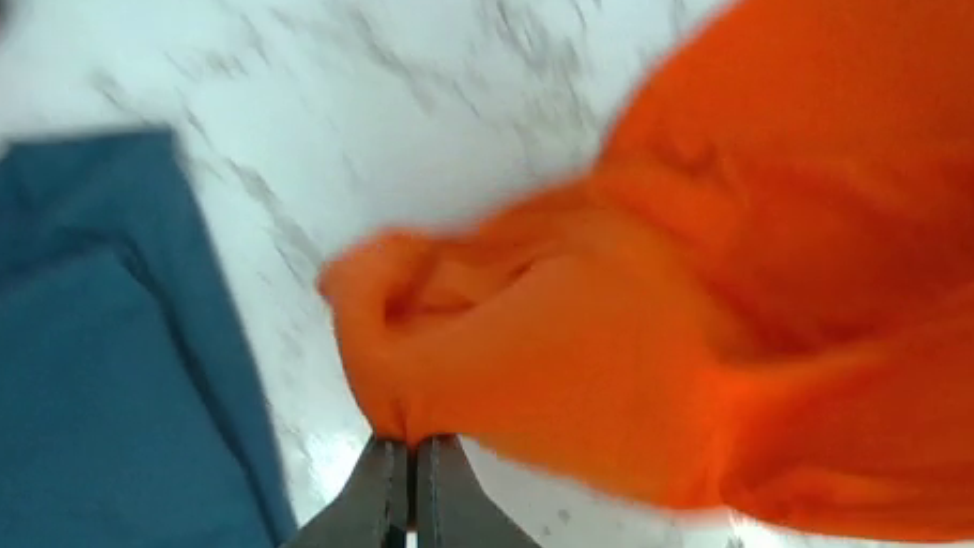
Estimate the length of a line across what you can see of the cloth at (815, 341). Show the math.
Real size ~ 25.2 cm
Endpoints: (639, 91), (954, 539)
Apparent size = sqrt((954 - 639)**2 + (539 - 91)**2) = 548 px
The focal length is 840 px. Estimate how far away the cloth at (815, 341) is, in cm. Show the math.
Depth = focal length * real size / apparent size = 840 * 25.2 / 548 = 38.6 cm
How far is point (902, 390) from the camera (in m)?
0.349
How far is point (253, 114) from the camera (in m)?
0.430
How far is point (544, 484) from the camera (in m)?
0.419
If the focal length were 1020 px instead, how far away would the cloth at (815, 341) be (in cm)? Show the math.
Depth = focal length * real size / apparent size = 1020 * 25.2 / 548 = 46.9 cm
